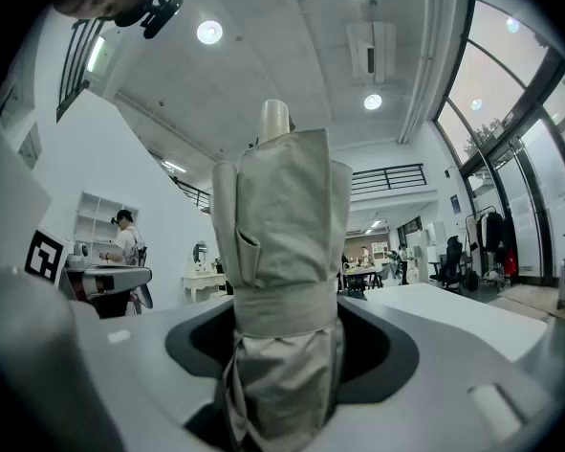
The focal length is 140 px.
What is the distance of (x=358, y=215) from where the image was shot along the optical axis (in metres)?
4.21

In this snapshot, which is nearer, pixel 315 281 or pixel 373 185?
pixel 315 281

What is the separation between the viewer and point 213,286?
2.89 metres

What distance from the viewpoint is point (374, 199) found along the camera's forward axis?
357.9 cm

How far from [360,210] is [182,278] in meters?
4.67

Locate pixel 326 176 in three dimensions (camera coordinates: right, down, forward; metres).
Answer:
(0.025, -0.028, 0.077)

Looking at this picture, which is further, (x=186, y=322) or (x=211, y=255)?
(x=211, y=255)

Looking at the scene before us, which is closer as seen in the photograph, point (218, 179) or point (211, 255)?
point (218, 179)

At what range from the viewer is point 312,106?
11.659 ft

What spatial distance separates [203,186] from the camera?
20.055 feet

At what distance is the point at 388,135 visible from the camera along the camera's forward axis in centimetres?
371.8

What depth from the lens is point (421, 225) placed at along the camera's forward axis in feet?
11.14

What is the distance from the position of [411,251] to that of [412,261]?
34.6 centimetres

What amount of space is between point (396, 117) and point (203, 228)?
21.286 ft

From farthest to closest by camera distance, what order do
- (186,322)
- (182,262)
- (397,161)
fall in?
(397,161), (182,262), (186,322)

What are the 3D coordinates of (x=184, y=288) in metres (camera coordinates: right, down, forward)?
(-1.966, 1.240, 2.482)

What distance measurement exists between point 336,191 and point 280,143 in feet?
0.14

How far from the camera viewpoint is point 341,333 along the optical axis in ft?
0.24

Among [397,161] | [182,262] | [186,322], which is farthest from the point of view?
[397,161]

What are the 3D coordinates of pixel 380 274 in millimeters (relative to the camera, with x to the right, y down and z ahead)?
(1797, 888, 2241)

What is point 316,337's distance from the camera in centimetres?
6.8

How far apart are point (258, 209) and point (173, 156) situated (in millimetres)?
6895
